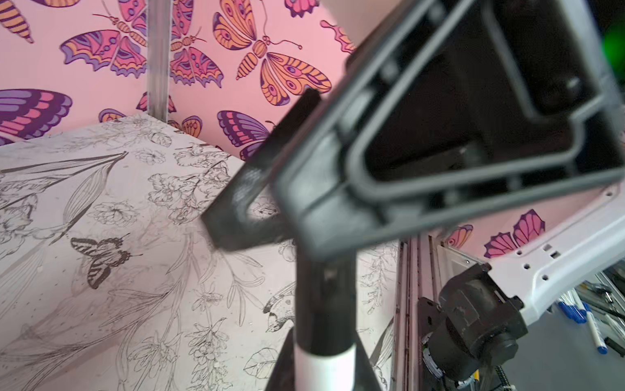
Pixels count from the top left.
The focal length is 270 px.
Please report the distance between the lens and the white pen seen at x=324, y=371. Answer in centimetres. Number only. 5.9
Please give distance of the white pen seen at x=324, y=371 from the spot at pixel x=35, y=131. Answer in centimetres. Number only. 70.8
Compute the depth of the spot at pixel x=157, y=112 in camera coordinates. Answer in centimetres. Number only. 74.4
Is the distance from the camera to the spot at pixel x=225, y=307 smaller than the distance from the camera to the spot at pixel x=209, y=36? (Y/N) Y.
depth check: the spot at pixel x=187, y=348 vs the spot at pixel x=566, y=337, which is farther spot at pixel x=566, y=337
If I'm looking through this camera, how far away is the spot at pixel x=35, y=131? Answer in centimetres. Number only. 52.4
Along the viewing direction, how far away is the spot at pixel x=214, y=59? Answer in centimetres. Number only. 65.4
